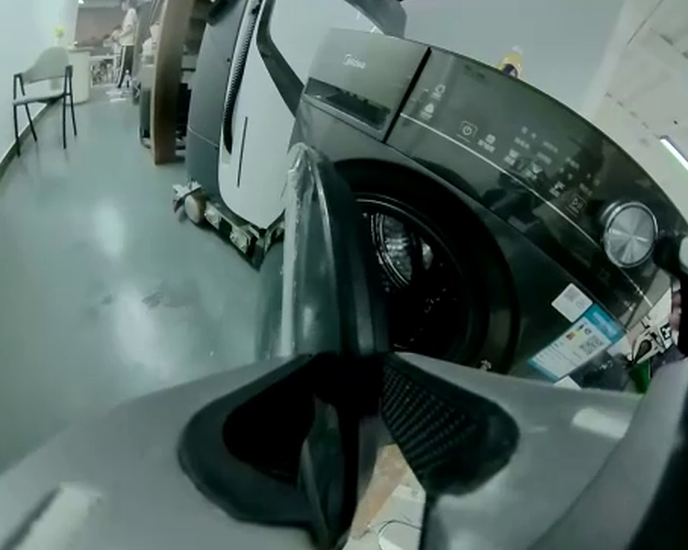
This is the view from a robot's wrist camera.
depth from camera for the spot at x=411, y=208
Measure in cm. Leave out the unit.
28.4
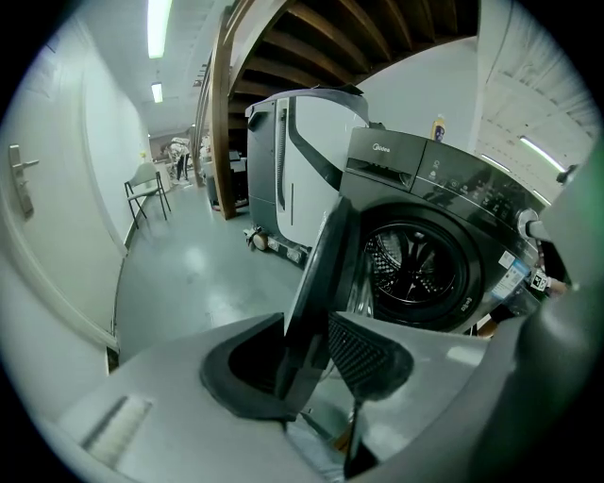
depth from camera for the steel drum located at x=414, y=269
Measure in cm. Leave out the unit.
71.5
